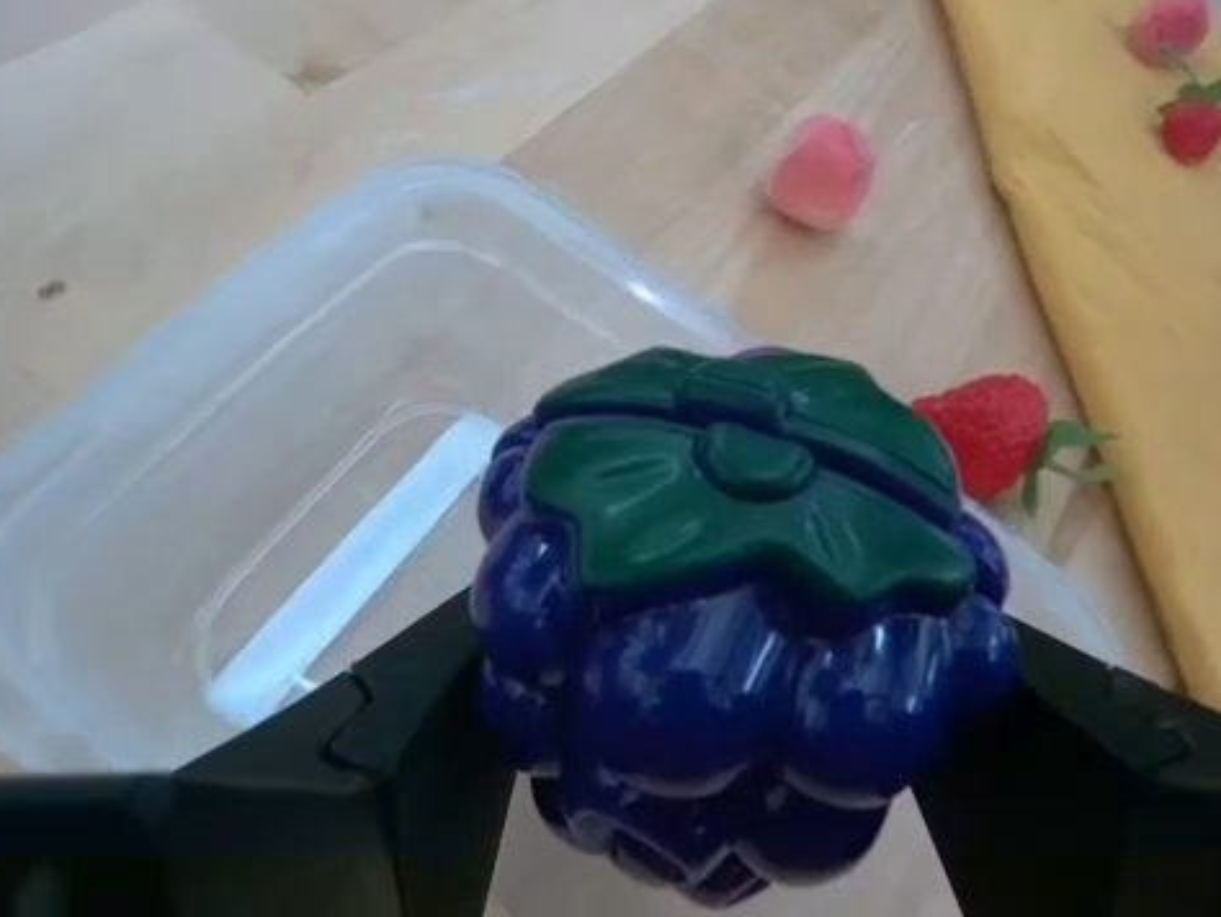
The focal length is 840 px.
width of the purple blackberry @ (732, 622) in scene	4.7 centimetres
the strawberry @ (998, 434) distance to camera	21.2 centimetres
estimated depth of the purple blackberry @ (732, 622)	6.7 centimetres
